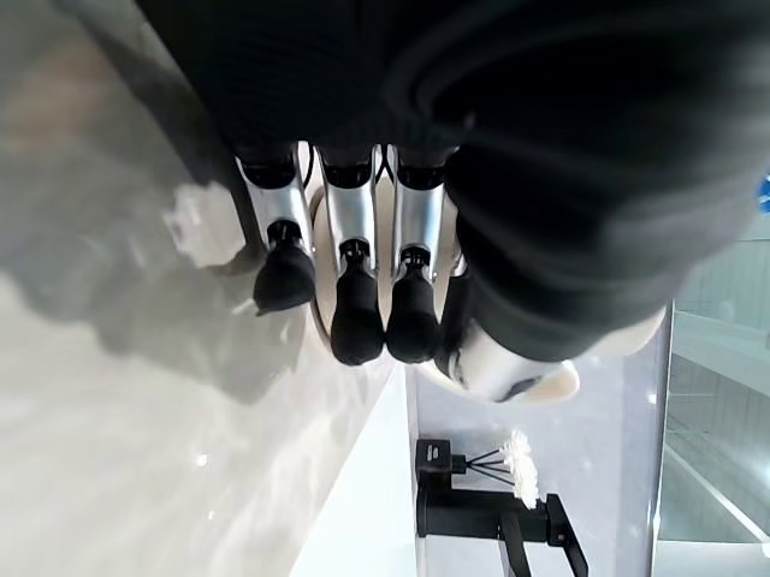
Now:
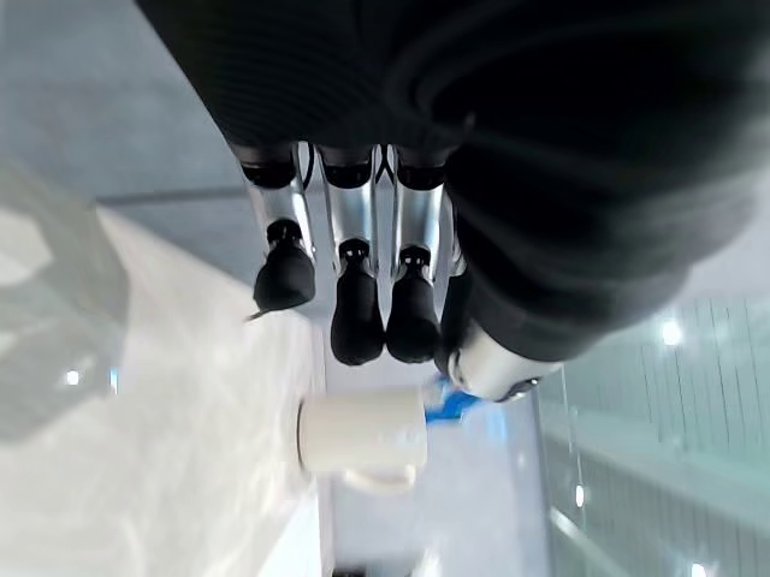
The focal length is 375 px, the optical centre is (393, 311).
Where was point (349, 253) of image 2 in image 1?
on the gripper
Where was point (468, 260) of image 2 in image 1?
on the gripper
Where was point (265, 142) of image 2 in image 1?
on the gripper
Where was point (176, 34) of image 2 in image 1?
on the gripper
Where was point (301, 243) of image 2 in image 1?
on the gripper
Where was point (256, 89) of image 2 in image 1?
on the gripper
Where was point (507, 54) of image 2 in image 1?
on the gripper
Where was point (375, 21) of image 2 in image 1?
on the gripper
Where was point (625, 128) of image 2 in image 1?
on the gripper
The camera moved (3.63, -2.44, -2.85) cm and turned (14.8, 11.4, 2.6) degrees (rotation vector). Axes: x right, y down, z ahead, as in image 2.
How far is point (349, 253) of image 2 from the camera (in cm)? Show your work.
Match in image 1: it moves with the camera, so can't triangulate
Depth by eye ≈ 15.0 cm
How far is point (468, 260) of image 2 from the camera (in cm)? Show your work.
Match in image 1: it moves with the camera, so can't triangulate
Depth by eye ≈ 7.9 cm
